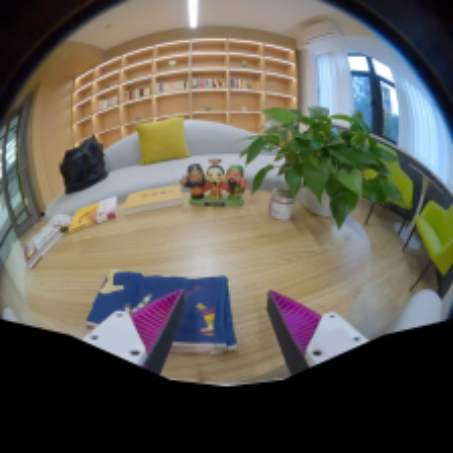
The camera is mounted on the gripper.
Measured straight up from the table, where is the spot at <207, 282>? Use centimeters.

2.1 centimetres

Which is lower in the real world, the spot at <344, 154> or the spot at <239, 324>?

the spot at <239, 324>

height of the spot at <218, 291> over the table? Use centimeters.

2.2 centimetres

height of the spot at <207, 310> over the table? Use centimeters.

1.8 centimetres

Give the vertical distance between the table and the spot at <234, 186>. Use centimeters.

6.1 centimetres

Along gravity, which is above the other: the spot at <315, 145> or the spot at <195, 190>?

the spot at <315, 145>

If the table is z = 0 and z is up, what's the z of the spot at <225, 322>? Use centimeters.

2.2 centimetres

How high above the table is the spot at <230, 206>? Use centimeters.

0.0 centimetres

